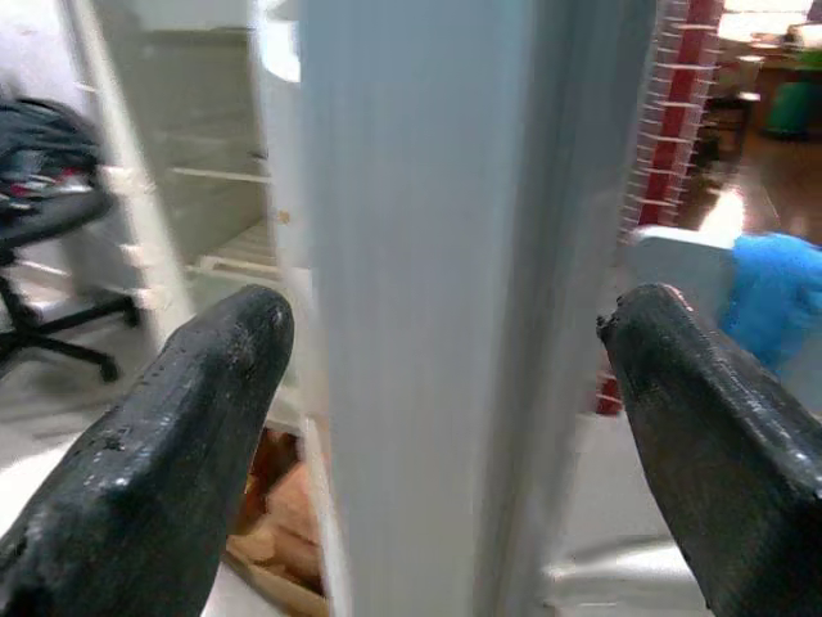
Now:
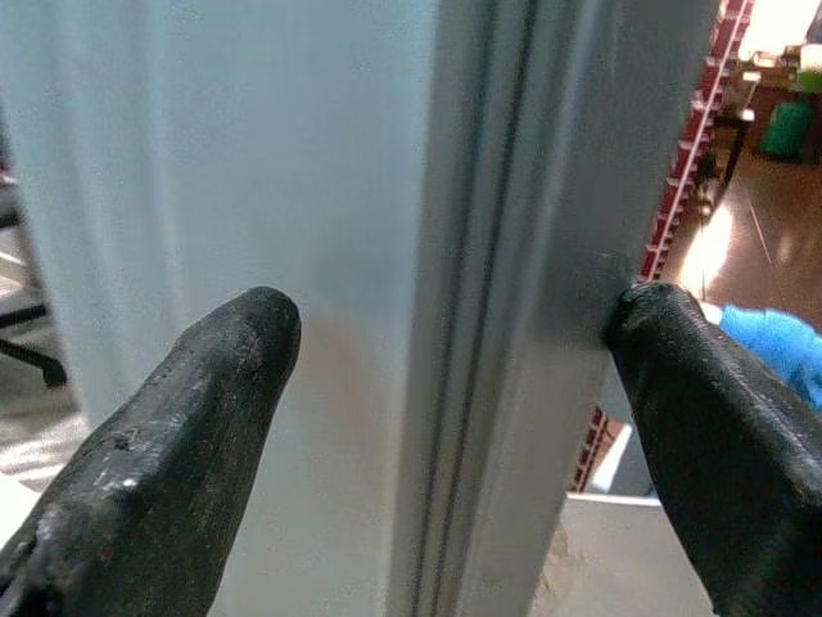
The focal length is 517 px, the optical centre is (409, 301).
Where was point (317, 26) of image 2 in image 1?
out of view
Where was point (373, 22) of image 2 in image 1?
out of view
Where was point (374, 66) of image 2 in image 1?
out of view
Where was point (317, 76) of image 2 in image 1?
out of view
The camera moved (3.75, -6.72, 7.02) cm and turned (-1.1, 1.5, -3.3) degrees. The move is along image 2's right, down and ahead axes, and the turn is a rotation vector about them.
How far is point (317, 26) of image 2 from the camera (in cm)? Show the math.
Match in image 1: out of view, so can't triangulate
Depth ≈ 8.4 cm
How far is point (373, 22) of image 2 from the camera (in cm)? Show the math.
Match in image 1: out of view, so can't triangulate
Depth ≈ 7.8 cm
